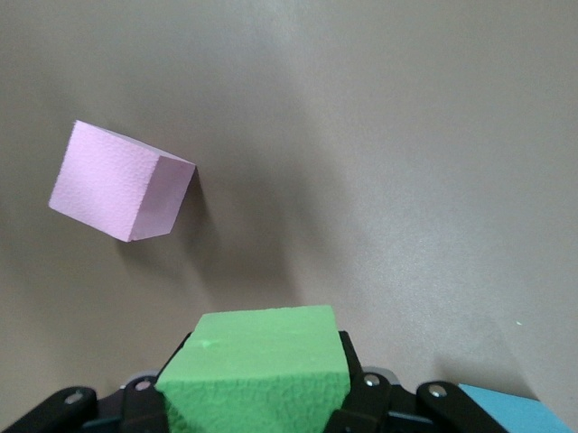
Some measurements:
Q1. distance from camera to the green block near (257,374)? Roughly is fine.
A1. 11cm

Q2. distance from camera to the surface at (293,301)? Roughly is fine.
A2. 27cm

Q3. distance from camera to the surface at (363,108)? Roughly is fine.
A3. 26cm

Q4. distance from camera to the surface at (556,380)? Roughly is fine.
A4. 25cm

